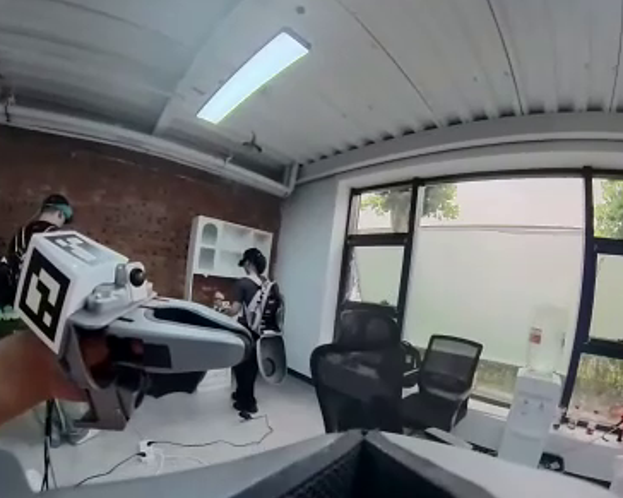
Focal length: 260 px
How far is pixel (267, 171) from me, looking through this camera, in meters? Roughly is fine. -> 3.98 m
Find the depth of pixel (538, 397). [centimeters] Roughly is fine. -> 107 cm
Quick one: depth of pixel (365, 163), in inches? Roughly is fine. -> 118 in
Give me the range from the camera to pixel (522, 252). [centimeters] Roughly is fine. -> 189 cm
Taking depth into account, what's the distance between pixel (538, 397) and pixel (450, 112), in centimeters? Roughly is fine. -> 242 cm
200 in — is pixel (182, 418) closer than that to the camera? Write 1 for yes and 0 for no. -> 1
